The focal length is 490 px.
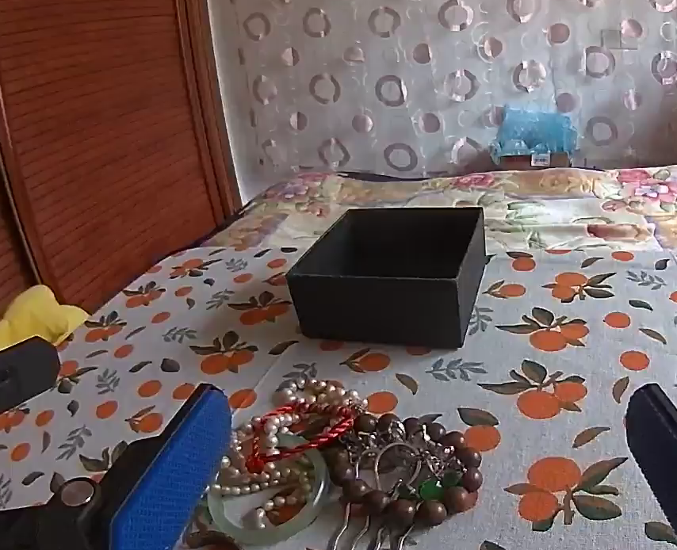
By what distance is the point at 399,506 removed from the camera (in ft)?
0.709

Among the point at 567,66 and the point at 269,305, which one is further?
the point at 567,66

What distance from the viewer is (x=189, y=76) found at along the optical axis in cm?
135.5

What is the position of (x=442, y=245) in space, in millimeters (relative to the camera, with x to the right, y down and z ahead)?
(92, -26, 426)

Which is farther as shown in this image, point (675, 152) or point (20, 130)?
point (675, 152)

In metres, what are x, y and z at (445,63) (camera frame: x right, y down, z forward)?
(0.454, -0.943, 1.996)

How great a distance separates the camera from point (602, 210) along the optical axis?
116.0cm

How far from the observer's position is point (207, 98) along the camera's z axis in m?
1.460

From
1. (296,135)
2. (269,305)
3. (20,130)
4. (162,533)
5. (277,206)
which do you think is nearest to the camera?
(162,533)

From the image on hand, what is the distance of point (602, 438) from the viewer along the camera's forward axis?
232 millimetres

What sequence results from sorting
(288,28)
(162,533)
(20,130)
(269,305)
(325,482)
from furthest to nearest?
1. (288,28)
2. (20,130)
3. (269,305)
4. (325,482)
5. (162,533)

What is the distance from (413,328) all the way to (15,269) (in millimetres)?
915

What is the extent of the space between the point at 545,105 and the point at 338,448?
6.915 ft

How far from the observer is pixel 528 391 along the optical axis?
11.09 inches

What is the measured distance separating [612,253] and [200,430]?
41.0 cm

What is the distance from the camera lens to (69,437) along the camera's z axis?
321 mm

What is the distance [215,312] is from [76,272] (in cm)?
74.1

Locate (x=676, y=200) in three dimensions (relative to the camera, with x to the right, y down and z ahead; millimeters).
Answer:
(937, -207, 1118)

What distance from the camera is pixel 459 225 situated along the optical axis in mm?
414

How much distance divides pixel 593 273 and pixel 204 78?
1.402 m

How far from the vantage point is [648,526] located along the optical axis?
176mm

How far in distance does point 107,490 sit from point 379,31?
7.390 feet

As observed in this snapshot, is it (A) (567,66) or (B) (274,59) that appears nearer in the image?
(A) (567,66)
